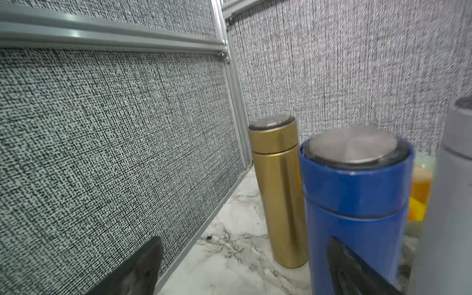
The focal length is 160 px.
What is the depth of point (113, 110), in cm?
28.6
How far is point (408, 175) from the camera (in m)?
0.086
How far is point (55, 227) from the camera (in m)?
0.221
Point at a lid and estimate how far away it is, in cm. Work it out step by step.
Location: (272, 131)
Edges: (249, 139), (297, 130)
Size in the image = √((297 - 249)² + (139 - 130)²) = 49 px
Real size ≈ 5.7 cm
Depth = focal length × real size / size in the image = 160 × 5.7 / 49 = 18.6 cm
